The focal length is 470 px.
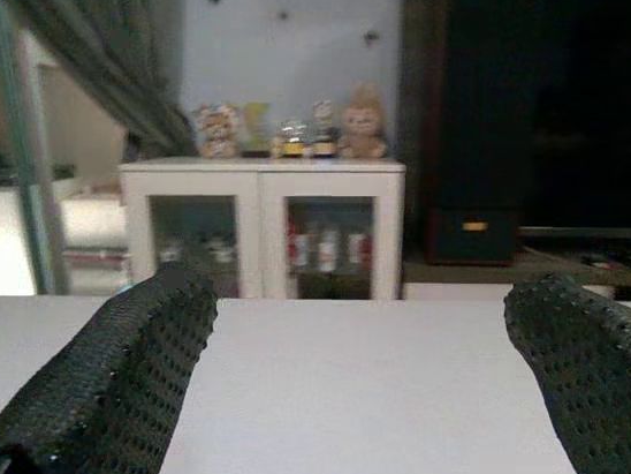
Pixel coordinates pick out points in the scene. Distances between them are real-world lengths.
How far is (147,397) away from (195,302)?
24mm

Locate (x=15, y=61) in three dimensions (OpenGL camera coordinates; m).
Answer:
(-0.836, 0.488, -1.330)

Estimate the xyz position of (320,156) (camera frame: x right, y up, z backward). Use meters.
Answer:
(0.013, 0.221, -1.288)

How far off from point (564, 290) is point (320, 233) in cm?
107.8

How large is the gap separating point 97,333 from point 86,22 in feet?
4.68

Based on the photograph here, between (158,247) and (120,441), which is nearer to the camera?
(120,441)

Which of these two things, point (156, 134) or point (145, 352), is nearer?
point (145, 352)

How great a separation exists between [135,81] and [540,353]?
137.6 centimetres

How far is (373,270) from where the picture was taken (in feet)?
3.76

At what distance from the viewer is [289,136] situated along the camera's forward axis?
129.4cm

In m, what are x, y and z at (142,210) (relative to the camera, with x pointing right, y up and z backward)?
(-0.415, 0.063, -1.125)

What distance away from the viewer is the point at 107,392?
6.3cm

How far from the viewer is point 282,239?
3.747ft

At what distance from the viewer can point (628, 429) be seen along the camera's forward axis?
67 millimetres

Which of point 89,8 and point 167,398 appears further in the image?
point 89,8

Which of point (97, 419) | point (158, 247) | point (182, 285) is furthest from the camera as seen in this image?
point (158, 247)

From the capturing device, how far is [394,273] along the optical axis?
113.9cm

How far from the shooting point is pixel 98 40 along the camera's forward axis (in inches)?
49.47

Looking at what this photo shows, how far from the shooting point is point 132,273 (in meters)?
1.17

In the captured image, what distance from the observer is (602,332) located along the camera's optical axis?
7.4 centimetres

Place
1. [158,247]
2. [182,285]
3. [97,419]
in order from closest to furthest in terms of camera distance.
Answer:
[97,419], [182,285], [158,247]

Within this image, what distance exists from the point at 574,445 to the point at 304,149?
124.1 centimetres

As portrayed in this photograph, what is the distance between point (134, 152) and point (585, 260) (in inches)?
49.44
